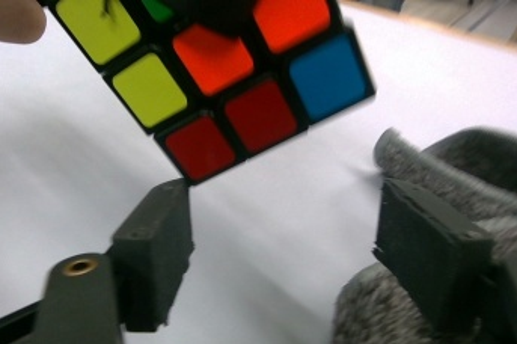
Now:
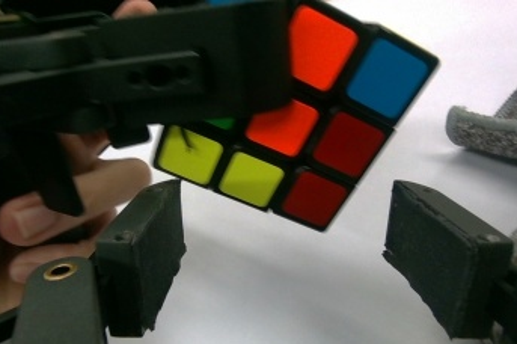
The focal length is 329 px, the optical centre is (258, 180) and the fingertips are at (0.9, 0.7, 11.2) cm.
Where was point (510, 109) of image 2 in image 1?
[429, 155]
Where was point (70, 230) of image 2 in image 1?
out of view
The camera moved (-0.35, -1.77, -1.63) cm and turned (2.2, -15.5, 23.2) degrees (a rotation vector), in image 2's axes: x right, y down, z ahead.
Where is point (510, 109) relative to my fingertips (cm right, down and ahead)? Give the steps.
Match in image 1: (429, 155)
Lens distortion: small
With the camera's turn undone = (429, 155) rotated by (-2.2, 15.5, -23.2) degrees = (532, 66)
Disparity in y = 66 - 109 = -43 px
Pixels from centre = 66 - 180 = -114 px
Depth = (focal length × move down - pixels from centre × move ahead) / disparity = (329 × (-1.77) - (-114) × (-1.63)) / (-43) = (-582.33 - 185.82) / (-43) = -768.15 / (-43) = 17.9 cm
Right of the camera ≈ 13.9 cm
Down from the camera ≈ -3.9 cm
From the fingertips = (right, down, depth) - fingertips = (13.9, -3.9, 17.9) - (0.9, 0.7, 11.2) = (13.0, -4.6, 6.7) cm
Between the fingers? no
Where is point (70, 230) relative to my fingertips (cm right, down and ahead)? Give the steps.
Match in image 1: out of view, so can't triangulate
Depth ≈ 13.3 cm
Right of the camera = (x - centre x) × depth / focal length = (70 - 258) × 13.3 / 329 = -7.6 cm
Down from the camera = (y - centre y) × depth / focal length = (230 - 180) × 13.3 / 329 = 2.0 cm
From the fingertips = (right, down, depth) - fingertips = (-7.6, 2.0, 13.3) - (0.9, 0.7, 11.2) = (-8.5, 1.3, 2.1) cm
Between the fingers? no
